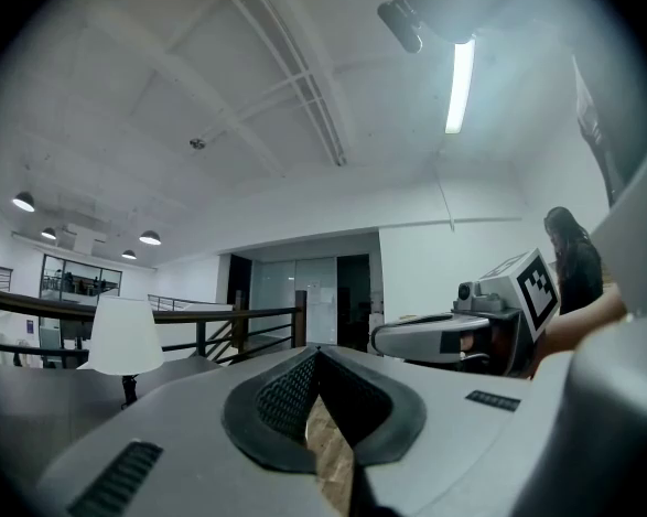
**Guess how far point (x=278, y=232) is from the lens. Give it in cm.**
Approximately 285 centimetres.

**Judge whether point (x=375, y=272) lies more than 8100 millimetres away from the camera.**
No.

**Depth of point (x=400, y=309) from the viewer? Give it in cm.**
Approximately 199 centimetres.

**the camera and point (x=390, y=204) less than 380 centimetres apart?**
Yes.

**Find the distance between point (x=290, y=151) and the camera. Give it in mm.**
Approximately 2625 millimetres.

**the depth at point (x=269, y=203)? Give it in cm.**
Approximately 307 centimetres.

